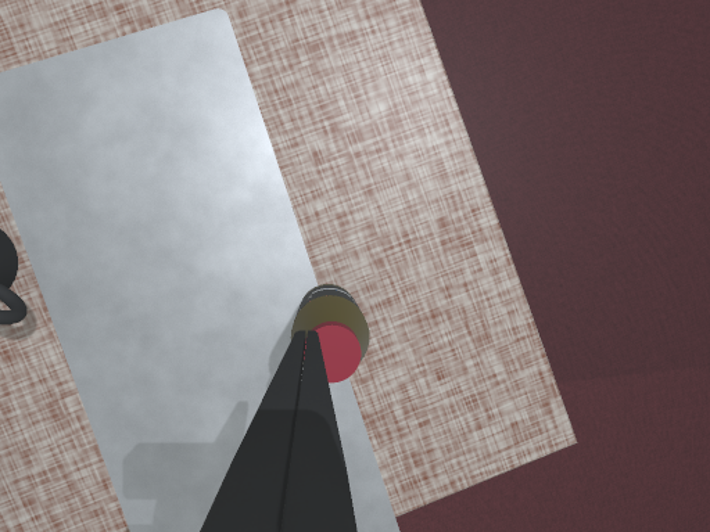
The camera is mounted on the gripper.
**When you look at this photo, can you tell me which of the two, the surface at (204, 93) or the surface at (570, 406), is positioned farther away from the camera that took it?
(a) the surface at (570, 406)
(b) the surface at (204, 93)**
a

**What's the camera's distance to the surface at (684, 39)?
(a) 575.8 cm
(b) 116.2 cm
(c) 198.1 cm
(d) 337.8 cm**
b

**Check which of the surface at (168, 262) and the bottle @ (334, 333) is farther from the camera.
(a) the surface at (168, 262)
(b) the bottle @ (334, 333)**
a

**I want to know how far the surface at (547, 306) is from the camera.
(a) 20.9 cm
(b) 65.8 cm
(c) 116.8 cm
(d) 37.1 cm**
c

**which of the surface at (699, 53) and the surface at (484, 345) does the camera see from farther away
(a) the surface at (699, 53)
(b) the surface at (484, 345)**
a

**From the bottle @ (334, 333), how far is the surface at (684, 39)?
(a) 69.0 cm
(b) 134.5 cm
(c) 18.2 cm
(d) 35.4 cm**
b

